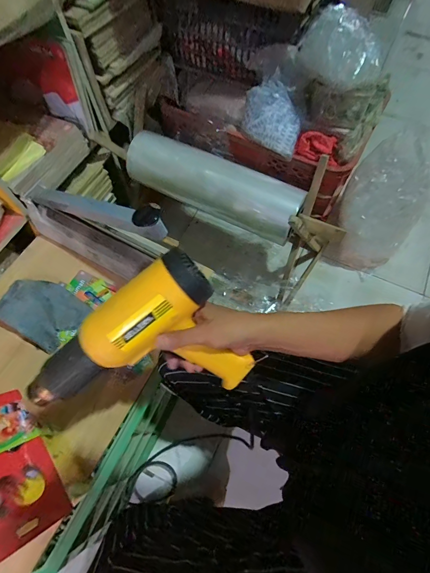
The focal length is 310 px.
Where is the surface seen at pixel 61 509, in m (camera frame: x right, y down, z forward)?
(-0.207, 0.299, 0.416)

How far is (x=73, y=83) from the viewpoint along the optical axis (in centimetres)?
64.9

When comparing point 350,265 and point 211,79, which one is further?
point 350,265

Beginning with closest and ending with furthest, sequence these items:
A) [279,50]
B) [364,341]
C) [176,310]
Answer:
1. [176,310]
2. [364,341]
3. [279,50]

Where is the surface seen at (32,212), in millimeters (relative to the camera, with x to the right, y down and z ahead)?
(-385, -156, 653)

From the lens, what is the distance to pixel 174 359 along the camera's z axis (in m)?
0.380

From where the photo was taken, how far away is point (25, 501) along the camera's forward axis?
1.581ft

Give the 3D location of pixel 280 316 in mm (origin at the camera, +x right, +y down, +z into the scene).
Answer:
(80, 36, 380)

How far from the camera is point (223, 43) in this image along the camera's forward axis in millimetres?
792

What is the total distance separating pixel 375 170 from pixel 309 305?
44.8 centimetres

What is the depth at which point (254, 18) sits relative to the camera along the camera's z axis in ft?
2.313

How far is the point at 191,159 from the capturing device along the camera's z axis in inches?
31.17

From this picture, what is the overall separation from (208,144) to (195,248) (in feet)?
1.076

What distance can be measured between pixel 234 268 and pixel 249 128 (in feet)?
1.416

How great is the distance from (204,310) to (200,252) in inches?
27.68

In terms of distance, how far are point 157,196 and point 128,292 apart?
27.66 inches

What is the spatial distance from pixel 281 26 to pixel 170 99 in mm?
382

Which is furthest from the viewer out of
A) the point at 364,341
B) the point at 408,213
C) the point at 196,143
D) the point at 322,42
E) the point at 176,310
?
the point at 196,143

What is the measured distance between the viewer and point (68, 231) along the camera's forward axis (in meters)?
0.640

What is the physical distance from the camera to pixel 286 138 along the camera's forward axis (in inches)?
31.61

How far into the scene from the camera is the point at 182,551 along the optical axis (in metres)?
0.363

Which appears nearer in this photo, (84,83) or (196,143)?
(84,83)

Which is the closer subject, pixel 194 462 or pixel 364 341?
pixel 364 341
